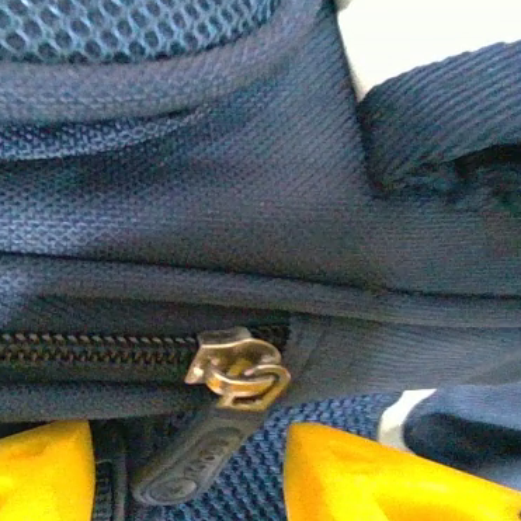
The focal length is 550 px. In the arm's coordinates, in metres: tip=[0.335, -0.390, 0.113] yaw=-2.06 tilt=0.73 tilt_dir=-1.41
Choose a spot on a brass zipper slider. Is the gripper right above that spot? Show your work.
Brass zipper slider: pixel (235, 368)
Spot straight below the gripper: (182, 444)
Offset right in the image ≈ 0.005 m
Offset up in the image ≈ 0.015 m
Image right, in the arm's axes = (cos(yaw), sin(yaw)) = (cos(-2.06), sin(-2.06)) = (-0.470, -0.883)
Image up, in the arm's axes = (-sin(yaw), cos(yaw)) = (0.883, -0.470)
Move = offset right × image right + offset up × image up = 0.005 × (-0.470, -0.883) + 0.015 × (0.883, -0.470) = (0.011, -0.011) m
Goal = tip + move = (0.335, -0.390) + (0.011, -0.011) = (0.346, -0.401) m
Length of the move = √(0.011² + (-0.011)²) = 0.016 m
Lined up (within 0.02 m)? 0.016 < 0.02, so yes
